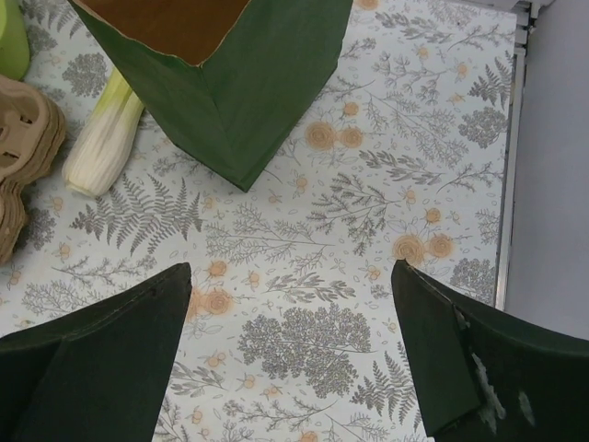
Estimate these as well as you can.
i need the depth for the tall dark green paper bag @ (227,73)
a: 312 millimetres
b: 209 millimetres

b

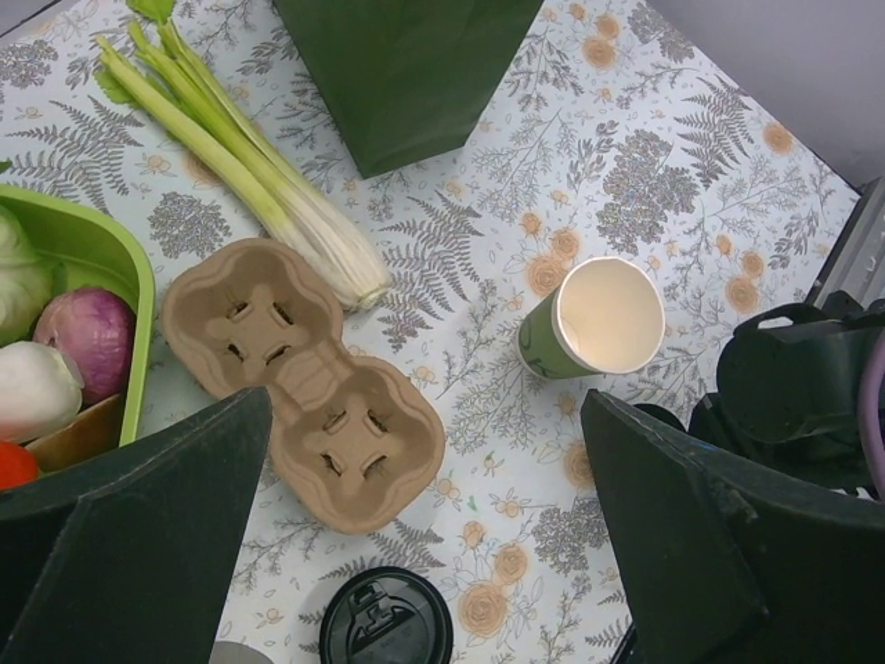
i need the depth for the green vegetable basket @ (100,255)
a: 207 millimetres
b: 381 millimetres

b

